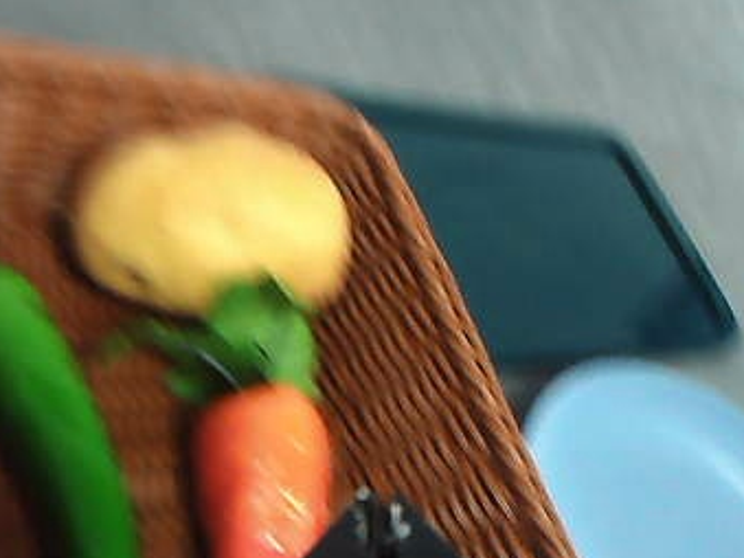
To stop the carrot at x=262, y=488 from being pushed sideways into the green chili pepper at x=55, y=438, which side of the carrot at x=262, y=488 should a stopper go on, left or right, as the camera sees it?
left
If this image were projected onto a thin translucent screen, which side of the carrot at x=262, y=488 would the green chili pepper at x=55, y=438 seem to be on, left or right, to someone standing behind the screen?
right
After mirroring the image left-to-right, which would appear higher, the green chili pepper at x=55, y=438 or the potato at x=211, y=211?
the potato
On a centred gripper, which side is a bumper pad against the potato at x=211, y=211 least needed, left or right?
right
